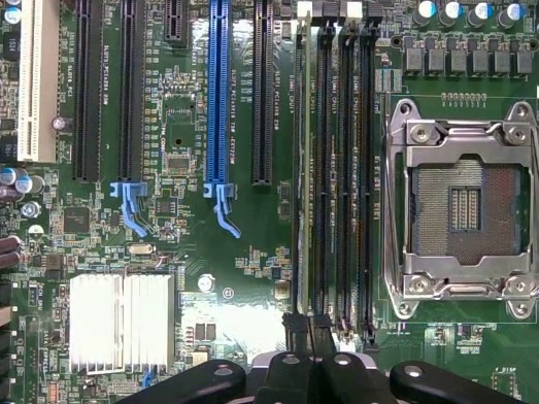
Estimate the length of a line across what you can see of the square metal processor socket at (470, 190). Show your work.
Real size ≈ 8.3 cm
Edges: (470, 121), (470, 299)
Size in pixels = 299 − 121 = 178 px
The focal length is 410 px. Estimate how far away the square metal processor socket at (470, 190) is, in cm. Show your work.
Depth = focal length × real size / size in pixels = 410 × 8.3 / 178 = 19.1 cm
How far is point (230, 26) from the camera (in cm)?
19.0
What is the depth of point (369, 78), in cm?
19.1
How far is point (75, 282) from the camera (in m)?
0.180
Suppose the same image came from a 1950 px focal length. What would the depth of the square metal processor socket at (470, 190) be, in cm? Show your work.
Depth = focal length × real size / size in pixels = 1950 × 8.3 / 178 = 90.9 cm
